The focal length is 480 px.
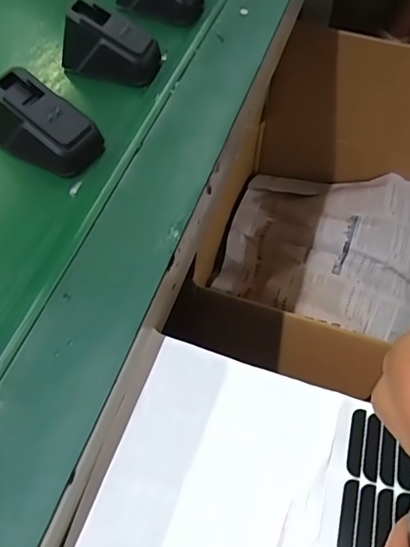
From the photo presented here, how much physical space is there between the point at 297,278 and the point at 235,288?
10.2cm

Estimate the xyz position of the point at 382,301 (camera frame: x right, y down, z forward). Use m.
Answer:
(0.272, 0.042, 0.731)

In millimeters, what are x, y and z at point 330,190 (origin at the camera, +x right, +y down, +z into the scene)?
(224, -147, 857)

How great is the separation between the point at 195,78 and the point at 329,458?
278mm

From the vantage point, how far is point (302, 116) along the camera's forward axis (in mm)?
798

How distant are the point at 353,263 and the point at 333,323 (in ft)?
0.379

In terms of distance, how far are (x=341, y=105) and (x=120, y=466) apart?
687 millimetres

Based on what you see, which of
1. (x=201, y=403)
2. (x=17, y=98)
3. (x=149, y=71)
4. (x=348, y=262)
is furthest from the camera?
(x=348, y=262)

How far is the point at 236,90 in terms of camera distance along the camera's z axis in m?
0.359

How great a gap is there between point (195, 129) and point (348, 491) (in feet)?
0.797

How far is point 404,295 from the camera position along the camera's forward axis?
0.735 meters

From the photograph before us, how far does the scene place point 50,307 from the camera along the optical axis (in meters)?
0.254

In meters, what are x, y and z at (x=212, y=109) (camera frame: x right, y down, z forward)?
(0.006, -0.116, 0.343)

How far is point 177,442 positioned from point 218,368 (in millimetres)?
49

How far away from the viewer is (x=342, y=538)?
23.6 centimetres

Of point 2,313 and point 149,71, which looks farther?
point 149,71

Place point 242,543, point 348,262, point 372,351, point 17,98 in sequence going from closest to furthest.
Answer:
point 242,543 < point 17,98 < point 372,351 < point 348,262

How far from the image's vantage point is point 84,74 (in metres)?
0.373

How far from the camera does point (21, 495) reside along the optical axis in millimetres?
210

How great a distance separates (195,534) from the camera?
0.747 ft

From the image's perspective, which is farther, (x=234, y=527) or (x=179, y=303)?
(x=179, y=303)

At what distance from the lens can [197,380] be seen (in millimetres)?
272

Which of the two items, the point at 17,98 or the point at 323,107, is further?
the point at 323,107
